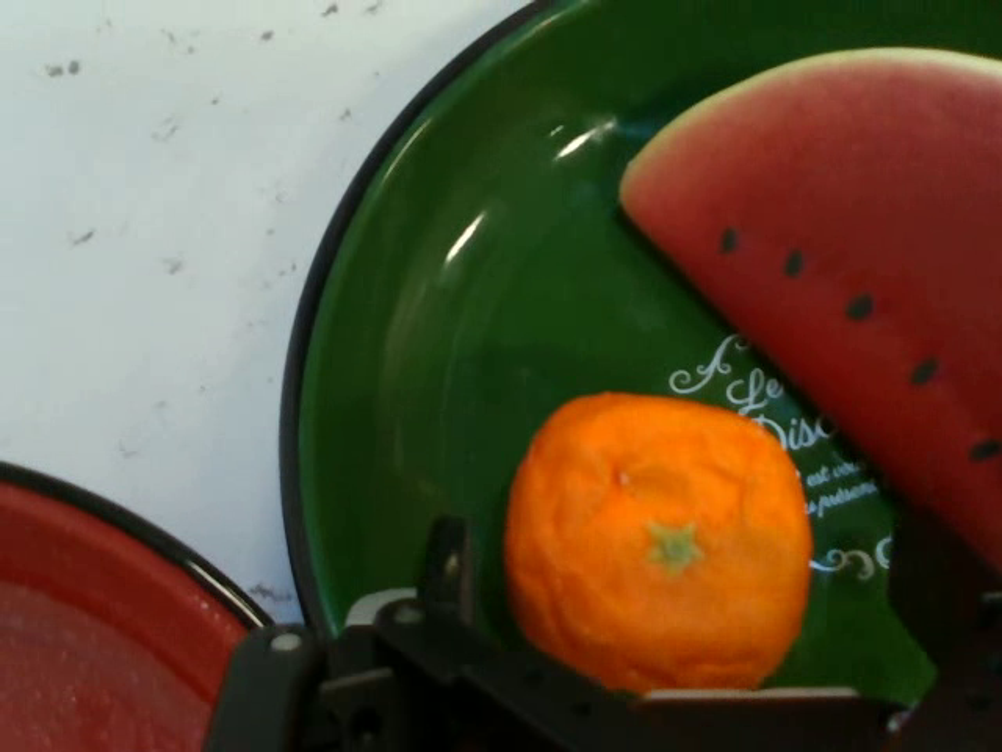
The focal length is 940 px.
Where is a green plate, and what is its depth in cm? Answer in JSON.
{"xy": [486, 290], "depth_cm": 22.7}
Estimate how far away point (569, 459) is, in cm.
17.4
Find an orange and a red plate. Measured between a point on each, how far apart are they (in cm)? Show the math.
Orange: pixel (659, 531), depth ≈ 16.9 cm
Red plate: pixel (119, 625), depth ≈ 19.5 cm
Gap across the image ≈ 10.9 cm
Depth gap = 19.5 - 16.9 = 2.6 cm
Distance = √(gap across the image² + depth gap²) = √(10.9² + 2.6²) = 11.2 cm
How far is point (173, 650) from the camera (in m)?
0.192
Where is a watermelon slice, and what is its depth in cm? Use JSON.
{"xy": [822, 196], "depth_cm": 20.1}
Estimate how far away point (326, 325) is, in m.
0.207
